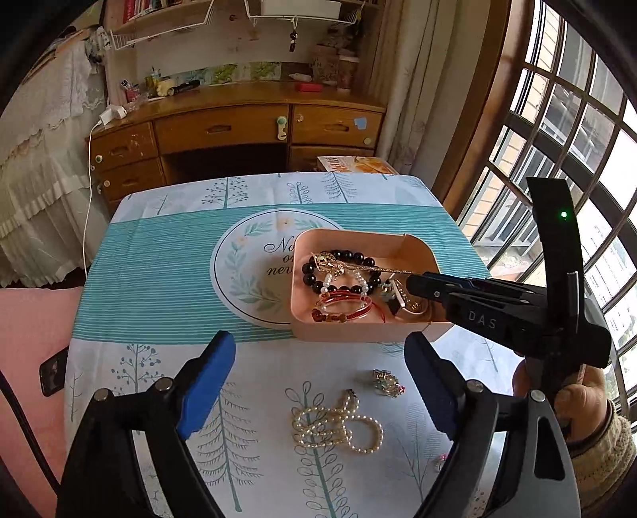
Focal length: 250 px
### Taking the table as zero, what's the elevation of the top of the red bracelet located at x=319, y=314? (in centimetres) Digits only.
5.1

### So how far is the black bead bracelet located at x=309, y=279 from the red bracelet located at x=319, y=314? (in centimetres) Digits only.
6.3

